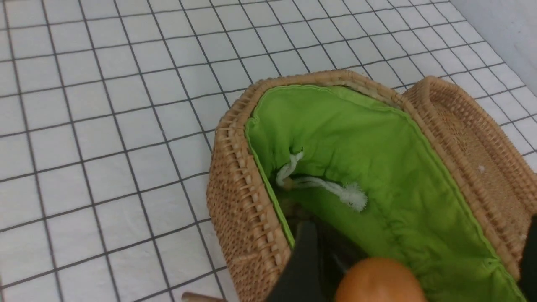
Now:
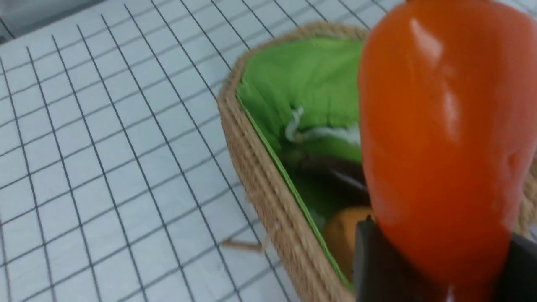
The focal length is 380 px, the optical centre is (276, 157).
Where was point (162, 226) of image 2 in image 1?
[102, 253]
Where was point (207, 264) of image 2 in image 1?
out of view
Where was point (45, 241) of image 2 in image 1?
out of view
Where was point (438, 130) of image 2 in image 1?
out of view
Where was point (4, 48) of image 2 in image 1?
out of view
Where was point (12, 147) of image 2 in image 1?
out of view
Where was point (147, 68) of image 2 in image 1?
[121, 54]
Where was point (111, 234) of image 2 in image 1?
[33, 251]
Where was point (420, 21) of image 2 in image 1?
out of view
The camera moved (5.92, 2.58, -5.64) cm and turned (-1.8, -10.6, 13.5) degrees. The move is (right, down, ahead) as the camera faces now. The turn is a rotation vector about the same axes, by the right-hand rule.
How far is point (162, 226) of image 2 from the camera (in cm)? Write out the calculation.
Match in image 1: (102, 253)
Lens distortion: small
Corrected for the turn = (102, 253) rotated by (1.8, 10.6, -13.5) degrees = (205, 263)
Parallax in x = 205 − 162 = 43 px
Pixels from centre = 205 − 276 = -71 px
Depth = (focal length × move right − pixels from centre × move ahead) / parallax = (380 × 5.92 − (-71) × (-5.64)) / 43 = (2249.6 − 400.44) / 43 = 1849.16 / 43 = 43.0 cm
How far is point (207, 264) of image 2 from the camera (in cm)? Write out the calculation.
Match in image 1: out of view, so can't triangulate
Estimated depth ≈ 39.6 cm
